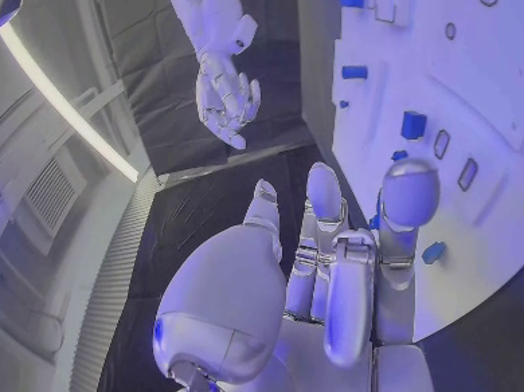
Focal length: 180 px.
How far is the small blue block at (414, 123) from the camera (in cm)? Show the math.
Real size ≈ 2.2 cm
Endpoints: (412, 138), (416, 111)
Size in pixels = √((416 − 412)² + (138 − 111)²) = 27 px
Depth = focal length × real size ÷ size in pixels = 180 × 2.2 ÷ 27 = 14.7 cm
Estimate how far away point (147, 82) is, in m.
0.91
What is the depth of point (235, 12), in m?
0.26
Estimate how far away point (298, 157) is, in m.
1.37
